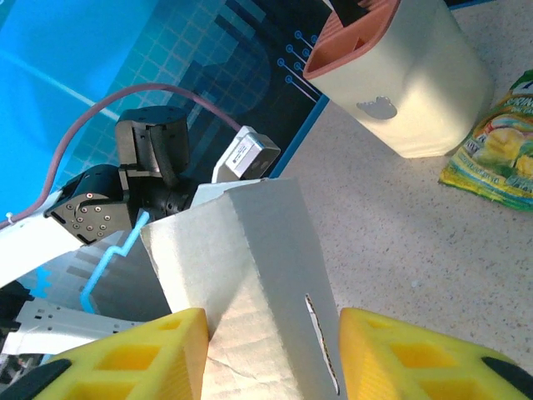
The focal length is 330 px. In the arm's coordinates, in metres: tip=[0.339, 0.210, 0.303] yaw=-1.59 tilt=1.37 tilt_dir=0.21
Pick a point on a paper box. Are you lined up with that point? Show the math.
Paper box: at (239, 257)
Where the gripper would land if lowered straight down: (272, 324)
Gap right in the image ≈ 0.007 m, after correcting for the viewing angle (in raw pixels, the point is left of the landing spot)
Gap up in the image ≈ 0.011 m
Image right, in the arm's axes = (cos(yaw), sin(yaw)) = (cos(-1.59), sin(-1.59)) = (-0.019, -1.000)
Image up, in the arm's axes = (-sin(yaw), cos(yaw)) = (1.000, -0.019)
Move = gap right × image right + gap up × image up = 0.007 × (-0.019, -1.000) + 0.011 × (1.000, -0.019) = (0.011, -0.007) m
New position = tip + move = (0.339, 0.210) + (0.011, -0.007) = (0.350, 0.203) m
Length of the move = √(0.011² + (-0.007)²) = 0.013 m
Lined up (within 0.02 m)? 0.013 < 0.02, so yes
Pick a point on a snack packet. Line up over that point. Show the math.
Snack packet: at (491, 166)
Where the gripper would land if lowered straight down: (272, 324)
Gap right in the image ≈ 0.067 m
Gap up in the image ≈ 0.234 m
Image right, in the arm's axes = (cos(yaw), sin(yaw)) = (cos(-1.59), sin(-1.59)) = (-0.019, -1.000)
Image up, in the arm's axes = (-sin(yaw), cos(yaw)) = (1.000, -0.019)
Move = gap right × image right + gap up × image up = 0.067 × (-0.019, -1.000) + 0.234 × (1.000, -0.019) = (0.233, -0.071) m
New position = tip + move = (0.339, 0.210) + (0.233, -0.071) = (0.572, 0.139) m
Length of the move = √(0.233² + (-0.071)²) = 0.244 m
Already lined up (within 0.02 m)? 0.244 ≥ 0.02, so no
